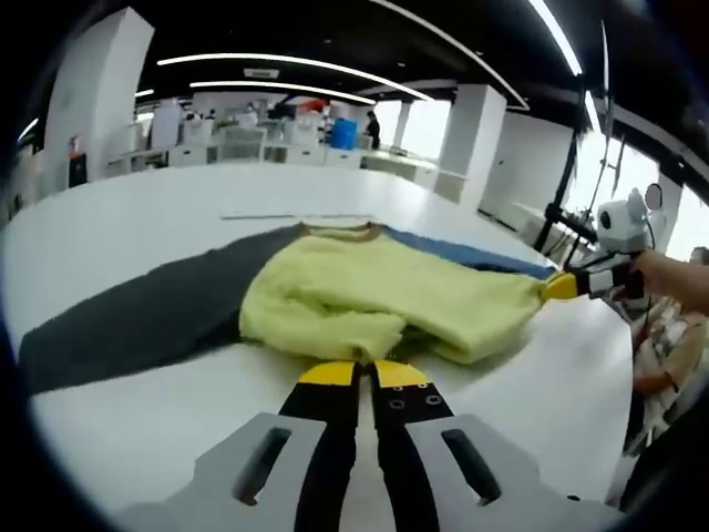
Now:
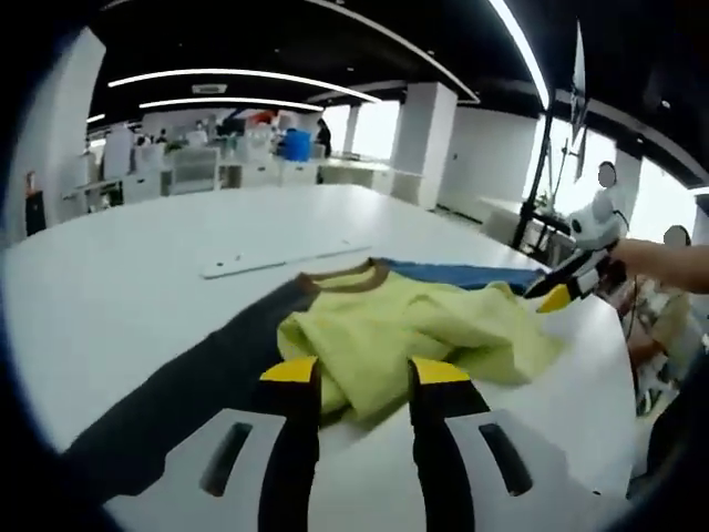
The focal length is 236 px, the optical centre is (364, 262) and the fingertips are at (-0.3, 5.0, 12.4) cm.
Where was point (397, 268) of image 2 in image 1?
[393, 234]
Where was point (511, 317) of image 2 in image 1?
[503, 297]
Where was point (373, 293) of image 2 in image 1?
[360, 246]
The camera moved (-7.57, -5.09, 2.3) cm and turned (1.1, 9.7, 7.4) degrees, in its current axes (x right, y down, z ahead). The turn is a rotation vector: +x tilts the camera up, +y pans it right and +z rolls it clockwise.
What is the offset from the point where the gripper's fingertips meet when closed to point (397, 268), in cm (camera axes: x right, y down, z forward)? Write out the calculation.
Match in image 1: (393, 234)
Lens distortion: small
Without the rotation = (393, 234) rotated by (-1.1, -9.7, -7.4) degrees = (349, 238)
Parallax in x = 349 − 397 = -48 px
Pixels from centre = 349 − 364 = -15 px
Depth = (focal length × move right − pixels from centre × move ahead) / parallax = (236 × (-7.57) − (-15) × 2.3) / (-48) = (-1786.52 − (-34.5)) / (-48) = -1752.02 / (-48) = 36.5 cm
Right of the camera = (x − centre x) × depth / focal length = (397 − 364) × 36.5 / 236 = 5.1 cm
Down from the camera = (y − centre y) × depth / focal length = (268 − 262) × 36.5 / 236 = 0.9 cm
Offset = (right, down, depth) − fingertips = (5.1, 0.9, 36.5) − (-0.3, 5.0, 12.4) = (5.4, -4.1, 24.1) cm
Between the fingers? no
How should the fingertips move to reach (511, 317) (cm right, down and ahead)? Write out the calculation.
Match in image 1: (503, 297)
Lens distortion: too large to triangulate
Estimated depth ≈ 26.8 cm
Right of the camera ≈ 20.0 cm
Down from the camera ≈ 7.5 cm
Offset = (right, down, depth) − fingertips = (20.0, 7.5, 26.8) − (-0.3, 5.0, 12.4) = (20.3, 2.5, 14.4) cm
Between the fingers? no
